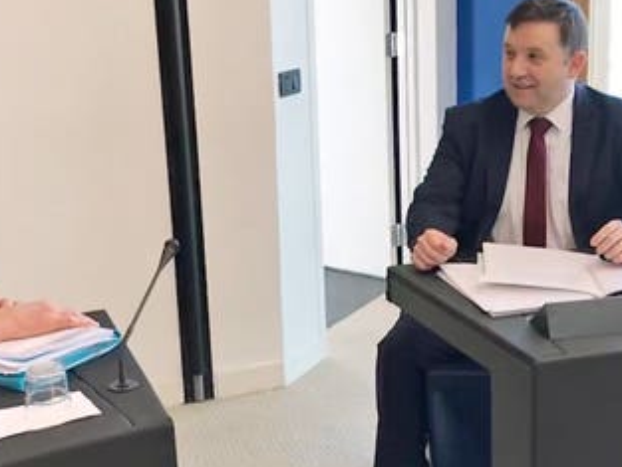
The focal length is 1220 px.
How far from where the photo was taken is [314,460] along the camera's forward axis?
3.14 meters

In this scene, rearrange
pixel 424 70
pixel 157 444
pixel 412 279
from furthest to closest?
pixel 424 70 > pixel 412 279 > pixel 157 444

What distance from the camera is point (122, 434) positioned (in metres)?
1.62

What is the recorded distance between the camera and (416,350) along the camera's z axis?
260 cm

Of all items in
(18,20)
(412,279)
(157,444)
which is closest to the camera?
(157,444)

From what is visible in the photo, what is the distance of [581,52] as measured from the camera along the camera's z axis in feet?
8.32

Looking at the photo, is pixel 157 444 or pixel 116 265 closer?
pixel 157 444

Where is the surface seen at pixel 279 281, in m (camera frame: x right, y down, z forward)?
(-0.09, 0.14, 3.56)

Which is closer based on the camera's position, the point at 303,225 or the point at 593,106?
the point at 593,106

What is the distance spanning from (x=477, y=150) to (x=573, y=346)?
817 millimetres

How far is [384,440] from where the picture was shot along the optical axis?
2.65m

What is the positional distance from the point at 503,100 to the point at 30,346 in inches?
47.4

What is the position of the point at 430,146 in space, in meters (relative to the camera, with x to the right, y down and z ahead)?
(0.42, -0.31, 4.33)

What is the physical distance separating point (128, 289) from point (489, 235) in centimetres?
119

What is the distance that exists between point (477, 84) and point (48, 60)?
5.65 feet

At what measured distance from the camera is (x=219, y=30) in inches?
131

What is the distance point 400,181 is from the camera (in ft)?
14.5

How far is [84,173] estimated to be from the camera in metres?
3.28

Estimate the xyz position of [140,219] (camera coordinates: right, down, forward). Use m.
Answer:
(-0.47, -0.04, 3.36)

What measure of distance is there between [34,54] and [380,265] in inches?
73.2

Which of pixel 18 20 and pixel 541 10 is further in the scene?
pixel 18 20

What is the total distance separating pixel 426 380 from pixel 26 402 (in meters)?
1.09

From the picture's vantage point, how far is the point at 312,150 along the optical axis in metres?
3.67
